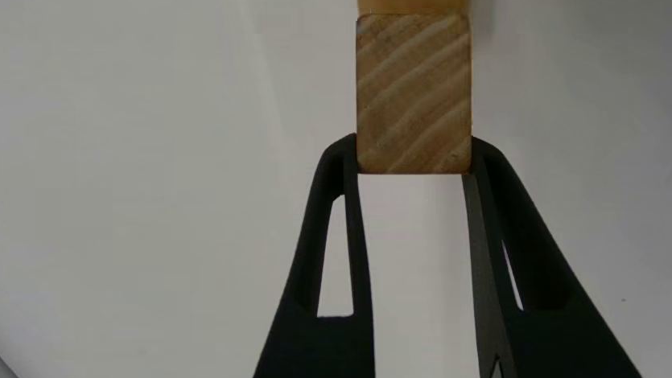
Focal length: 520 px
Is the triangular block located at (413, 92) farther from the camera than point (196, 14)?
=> no
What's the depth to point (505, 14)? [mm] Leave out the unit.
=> 173
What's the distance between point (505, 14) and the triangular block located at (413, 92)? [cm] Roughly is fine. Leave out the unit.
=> 9
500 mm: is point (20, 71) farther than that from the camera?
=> no
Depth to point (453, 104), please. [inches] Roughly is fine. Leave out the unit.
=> 4
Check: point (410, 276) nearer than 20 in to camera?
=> yes
